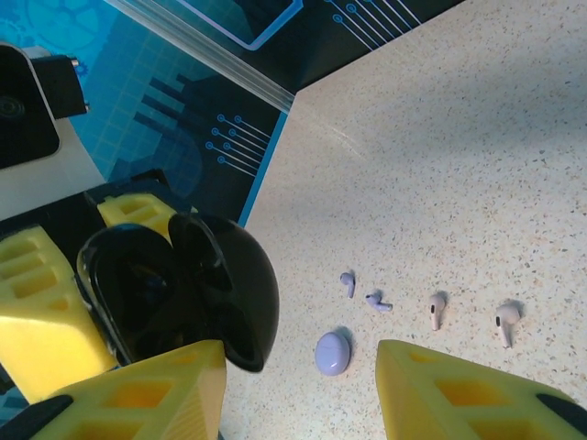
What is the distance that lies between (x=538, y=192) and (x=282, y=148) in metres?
0.584

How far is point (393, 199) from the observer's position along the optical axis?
453 mm

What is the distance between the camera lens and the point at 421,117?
0.469 metres

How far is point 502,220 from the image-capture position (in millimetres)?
325

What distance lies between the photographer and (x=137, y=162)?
0.781m

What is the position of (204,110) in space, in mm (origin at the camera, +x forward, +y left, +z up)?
(846, 212, 268)

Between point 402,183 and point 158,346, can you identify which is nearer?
point 158,346

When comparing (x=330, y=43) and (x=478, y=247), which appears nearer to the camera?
(x=478, y=247)

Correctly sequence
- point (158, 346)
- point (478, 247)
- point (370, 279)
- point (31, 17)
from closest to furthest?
point (158, 346) → point (478, 247) → point (370, 279) → point (31, 17)

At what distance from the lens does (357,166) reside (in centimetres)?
54.7

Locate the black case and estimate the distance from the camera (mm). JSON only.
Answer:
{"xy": [183, 284], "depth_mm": 93}

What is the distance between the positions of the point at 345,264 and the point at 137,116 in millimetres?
580

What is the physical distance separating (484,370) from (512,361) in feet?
0.830

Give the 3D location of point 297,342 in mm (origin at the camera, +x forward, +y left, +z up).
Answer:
(502, -4, -166)

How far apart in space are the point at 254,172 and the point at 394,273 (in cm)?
58.5

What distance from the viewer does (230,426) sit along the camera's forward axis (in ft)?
1.827

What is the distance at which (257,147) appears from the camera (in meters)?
0.916

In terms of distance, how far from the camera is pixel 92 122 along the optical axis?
0.734 meters
